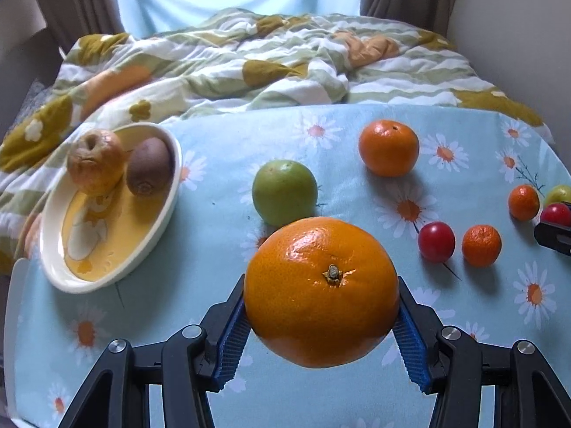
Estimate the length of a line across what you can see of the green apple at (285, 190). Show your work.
True size ~ 5.1 cm
Edge pixels: (252, 203), (315, 179)
Size in the image = sqrt((315 - 252)**2 + (203 - 179)**2) = 67 px
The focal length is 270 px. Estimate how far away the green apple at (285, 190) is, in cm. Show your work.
Distance from the camera = focal length * true size / size in the image = 270 * 5.1 / 67 = 20.6 cm
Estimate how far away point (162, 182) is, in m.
0.218
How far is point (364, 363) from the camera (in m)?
0.166
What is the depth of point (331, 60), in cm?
63.1
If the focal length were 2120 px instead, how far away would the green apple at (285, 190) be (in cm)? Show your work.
Distance from the camera = focal length * true size / size in the image = 2120 * 5.1 / 67 = 161.4 cm
